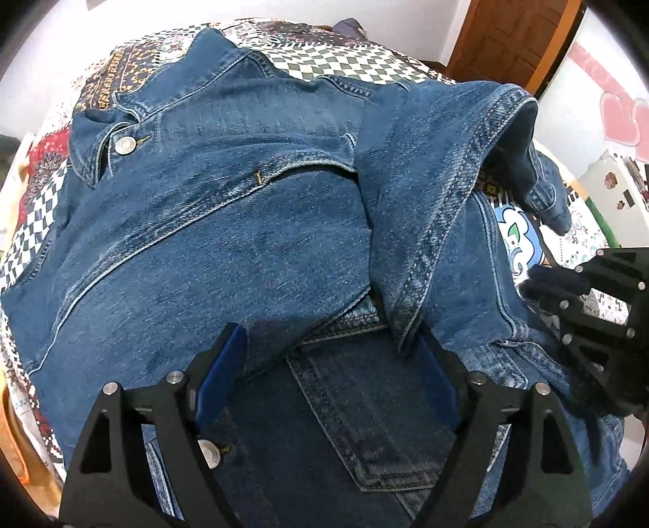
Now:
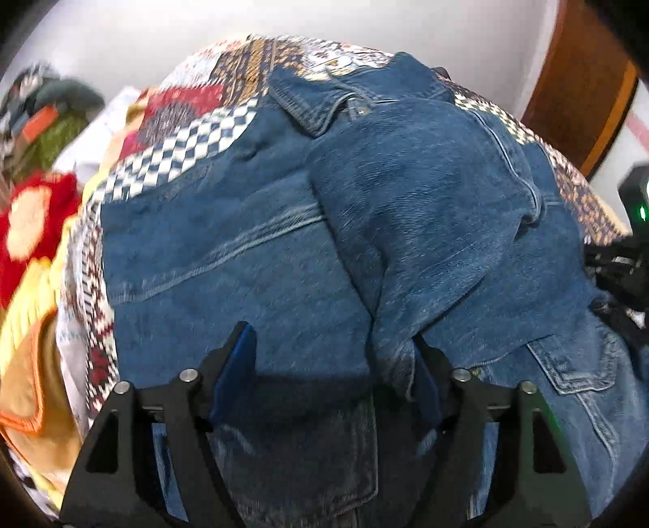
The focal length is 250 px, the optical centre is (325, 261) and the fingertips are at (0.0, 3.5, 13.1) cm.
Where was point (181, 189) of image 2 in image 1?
[37, 268]
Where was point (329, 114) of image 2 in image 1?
[96, 164]
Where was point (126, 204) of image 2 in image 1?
[12, 291]
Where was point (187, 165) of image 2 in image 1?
[43, 235]
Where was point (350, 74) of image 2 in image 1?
[142, 85]
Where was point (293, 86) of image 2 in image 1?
[81, 136]
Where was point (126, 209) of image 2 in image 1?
[13, 295]
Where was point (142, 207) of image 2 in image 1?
[20, 291]
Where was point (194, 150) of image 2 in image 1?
[46, 218]
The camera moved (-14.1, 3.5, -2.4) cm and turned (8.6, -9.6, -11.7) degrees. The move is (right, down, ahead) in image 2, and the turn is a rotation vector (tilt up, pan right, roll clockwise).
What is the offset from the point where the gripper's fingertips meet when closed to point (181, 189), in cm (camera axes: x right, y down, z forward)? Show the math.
Same point in image 1: (37, 268)
Lens distortion: too large to triangulate
Estimated depth: about 20.6 cm
Right of the camera: about -14.0 cm
Down from the camera: about -7.0 cm
From the fingertips = (right, down, depth) - fingertips = (-14.0, -7.0, 20.6) - (0.0, 3.5, 13.1) = (-14.0, -10.5, 7.5) cm
Between the fingers? no
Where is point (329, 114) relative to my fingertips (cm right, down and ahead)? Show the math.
Same point in image 1: (96, 164)
Lens distortion: too large to triangulate
Estimated depth: about 18.1 cm
Right of the camera: about 0.4 cm
Down from the camera: about -12.2 cm
From the fingertips = (right, down, depth) - fingertips = (0.4, -12.2, 18.1) - (0.0, 3.5, 13.1) = (0.4, -15.7, 5.0) cm
Between the fingers? no
